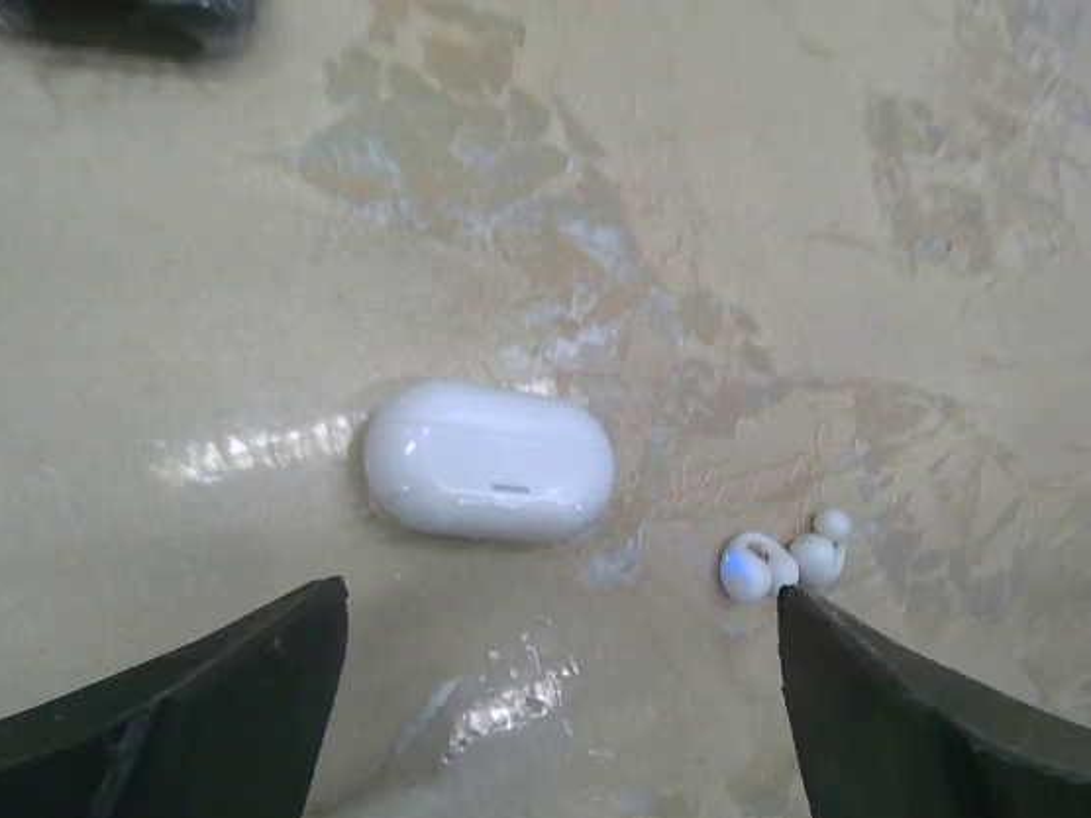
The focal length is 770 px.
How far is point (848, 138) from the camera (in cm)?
30.7
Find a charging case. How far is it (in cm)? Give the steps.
Location: (467, 460)
Opposite edges: (365, 449), (613, 474)
Size in the image = √((613 − 365)² + (474 − 449)²) = 249 px
Physical size ≈ 6.5 cm
Distance from the camera = focal length × physical size ÷ size in the image = 770 × 6.5 ÷ 249 = 20.1 cm
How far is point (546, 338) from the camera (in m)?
0.229
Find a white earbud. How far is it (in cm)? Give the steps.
Location: (756, 563)
Opposite edges: (740, 535), (769, 593)
Size in the image = √((769 − 740)² + (593 − 535)²) = 65 px
Physical size ≈ 2.0 cm
Distance from the camera = focal length × physical size ÷ size in the image = 770 × 2.0 ÷ 65 = 23.7 cm
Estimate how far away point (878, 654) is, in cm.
10.6
